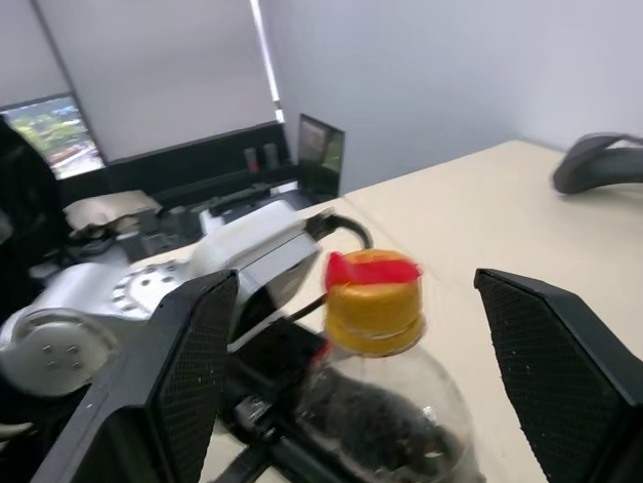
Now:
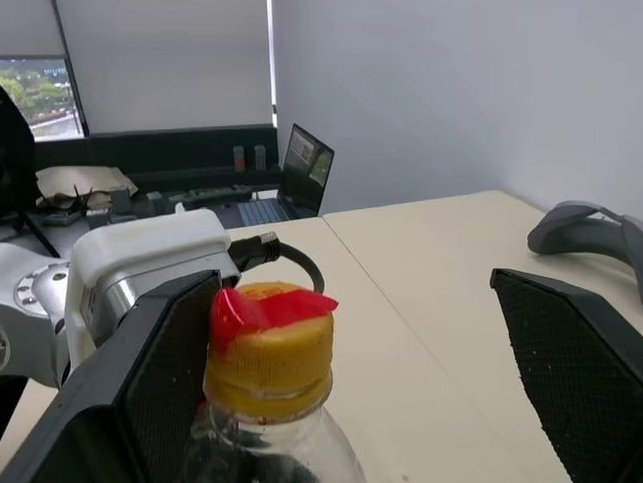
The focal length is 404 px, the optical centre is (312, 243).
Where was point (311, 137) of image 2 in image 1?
[320, 123]
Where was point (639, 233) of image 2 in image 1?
out of view
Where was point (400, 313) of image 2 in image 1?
[436, 273]
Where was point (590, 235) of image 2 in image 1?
[614, 165]
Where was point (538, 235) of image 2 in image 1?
[562, 174]
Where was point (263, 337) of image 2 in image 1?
moved
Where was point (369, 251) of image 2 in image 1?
[395, 221]
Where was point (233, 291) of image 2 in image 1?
moved
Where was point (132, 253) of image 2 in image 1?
moved
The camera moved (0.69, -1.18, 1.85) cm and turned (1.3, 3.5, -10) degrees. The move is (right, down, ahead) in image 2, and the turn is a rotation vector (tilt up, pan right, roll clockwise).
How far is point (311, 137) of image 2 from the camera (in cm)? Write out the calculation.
Same point in image 1: (320, 123)
Lens distortion: small
With the camera's turn undone = (320, 123) rotated by (-1.3, -3.5, 10) degrees = (315, 134)
Disparity in x = 315 − 311 = 4 px, too small to triangulate
Depth ≈ 91.7 cm
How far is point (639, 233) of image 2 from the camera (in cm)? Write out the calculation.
Same point in image 1: out of view, so can't triangulate
Depth ≈ 46.1 cm
